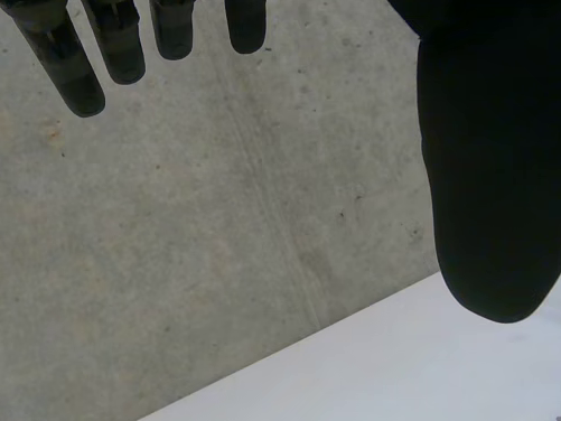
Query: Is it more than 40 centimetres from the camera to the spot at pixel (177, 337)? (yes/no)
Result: Yes.
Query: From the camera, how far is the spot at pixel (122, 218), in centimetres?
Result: 59.3 centimetres.
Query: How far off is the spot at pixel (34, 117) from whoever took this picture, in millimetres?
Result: 559 millimetres.
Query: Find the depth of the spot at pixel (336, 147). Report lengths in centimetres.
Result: 69.0 centimetres.
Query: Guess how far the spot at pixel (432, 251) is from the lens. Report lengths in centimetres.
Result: 74.5 centimetres.
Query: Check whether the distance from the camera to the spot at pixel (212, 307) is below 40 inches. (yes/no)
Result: Yes.
